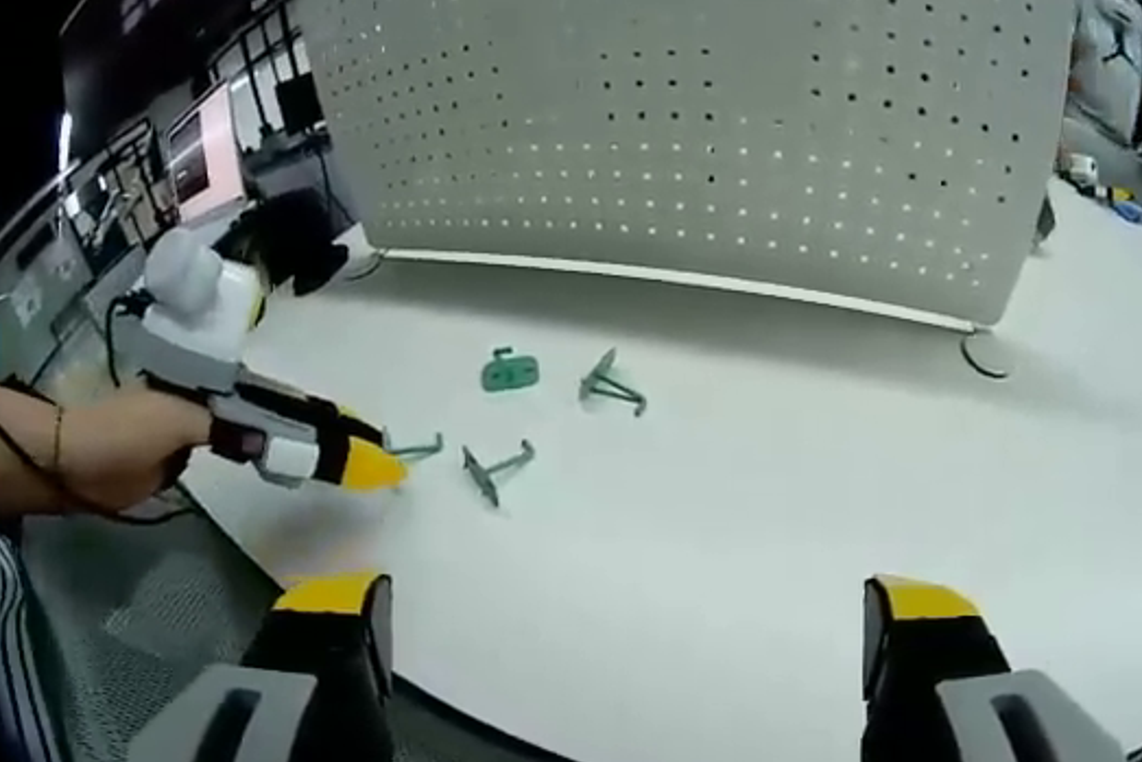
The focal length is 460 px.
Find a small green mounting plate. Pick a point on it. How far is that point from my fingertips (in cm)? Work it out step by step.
Where the fingertips would meet: at (657, 555), depth ≈ 12.8 cm
Small green mounting plate: at (512, 370), depth ≈ 33.9 cm
Ahead = object depth - fingertip depth = 33.9 - 12.8 = 21.1 cm
Right of the fingertips ≈ -9.1 cm
Down from the fingertips ≈ -5.3 cm
Straight-line distance = sqrt(ahead^2 + right^2 + down^2) = sqrt(21.1^2 + (-9.1)^2 + (-5.3)^2) = 23.6 cm
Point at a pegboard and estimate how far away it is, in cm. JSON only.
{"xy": [778, 64], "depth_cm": 25.3}
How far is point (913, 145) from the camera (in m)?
0.25
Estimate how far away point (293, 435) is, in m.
0.20
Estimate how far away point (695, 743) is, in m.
0.15
